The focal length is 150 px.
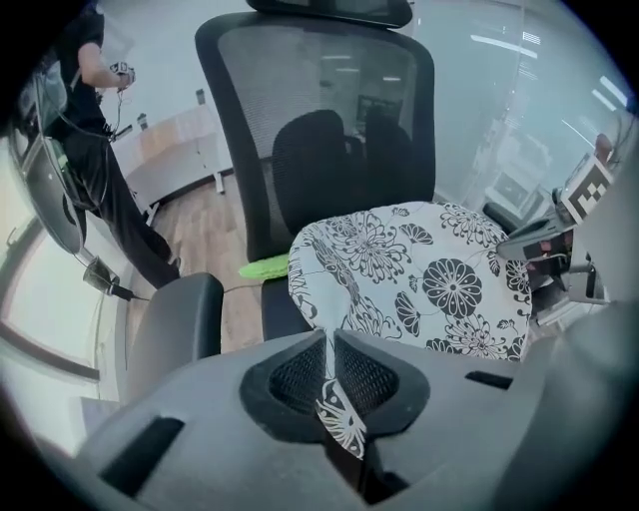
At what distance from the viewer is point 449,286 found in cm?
18.7

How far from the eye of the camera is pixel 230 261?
0.849 m

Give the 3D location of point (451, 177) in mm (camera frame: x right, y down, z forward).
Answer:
(1433, -866, 1252)

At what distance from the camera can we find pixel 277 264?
29.9 centimetres

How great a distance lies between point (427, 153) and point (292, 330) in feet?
1.578

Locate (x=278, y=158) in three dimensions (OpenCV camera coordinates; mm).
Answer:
(-69, -152, 208)

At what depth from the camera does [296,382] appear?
6.8 centimetres

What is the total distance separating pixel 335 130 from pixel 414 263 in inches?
10.26

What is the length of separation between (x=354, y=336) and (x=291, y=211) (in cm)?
22.5

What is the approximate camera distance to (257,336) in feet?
1.997

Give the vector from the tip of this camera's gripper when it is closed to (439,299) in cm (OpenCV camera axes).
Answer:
(16.8, 1.4, 7.8)

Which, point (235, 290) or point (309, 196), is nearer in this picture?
point (309, 196)

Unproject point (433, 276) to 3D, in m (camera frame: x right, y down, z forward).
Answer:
(0.174, 0.034, 0.203)

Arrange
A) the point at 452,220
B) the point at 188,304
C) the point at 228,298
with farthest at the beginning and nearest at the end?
1. the point at 228,298
2. the point at 452,220
3. the point at 188,304

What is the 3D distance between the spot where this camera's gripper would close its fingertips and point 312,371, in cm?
3.8

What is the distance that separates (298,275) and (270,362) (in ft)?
0.265

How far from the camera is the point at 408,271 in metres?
0.218

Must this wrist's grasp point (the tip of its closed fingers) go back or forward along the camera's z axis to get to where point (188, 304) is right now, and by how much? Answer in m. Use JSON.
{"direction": "back", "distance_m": 0.020}

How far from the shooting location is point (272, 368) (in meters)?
0.057

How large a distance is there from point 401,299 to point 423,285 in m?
0.046

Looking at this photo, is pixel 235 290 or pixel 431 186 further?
pixel 235 290

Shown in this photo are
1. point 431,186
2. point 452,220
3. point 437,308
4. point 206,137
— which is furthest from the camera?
point 206,137

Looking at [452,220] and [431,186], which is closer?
[452,220]

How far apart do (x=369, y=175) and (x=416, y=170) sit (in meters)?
0.134

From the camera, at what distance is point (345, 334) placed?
0.313ft

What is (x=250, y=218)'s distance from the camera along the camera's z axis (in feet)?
0.765

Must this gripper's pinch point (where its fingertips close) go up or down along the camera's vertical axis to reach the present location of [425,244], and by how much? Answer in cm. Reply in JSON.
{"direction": "up", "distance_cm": 7.2}
